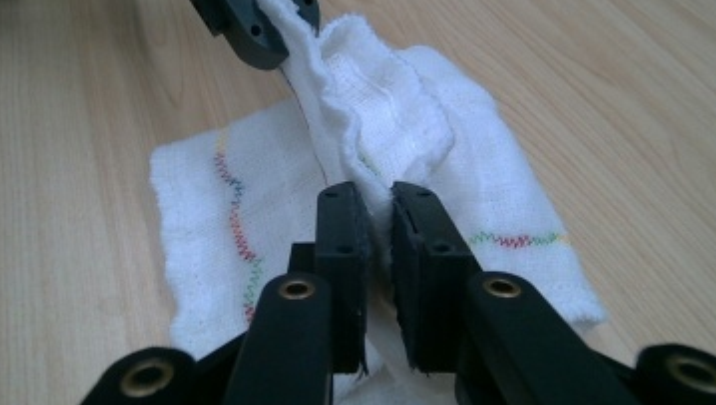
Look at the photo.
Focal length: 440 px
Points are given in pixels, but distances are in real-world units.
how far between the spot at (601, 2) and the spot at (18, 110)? Around 35.3 centimetres.
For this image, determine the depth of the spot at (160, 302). Around 16.3 centimetres.
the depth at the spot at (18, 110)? Around 20.2 centimetres.
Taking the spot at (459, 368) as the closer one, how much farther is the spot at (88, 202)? Around 10.7 centimetres.
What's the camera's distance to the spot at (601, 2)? Around 29.2 centimetres.
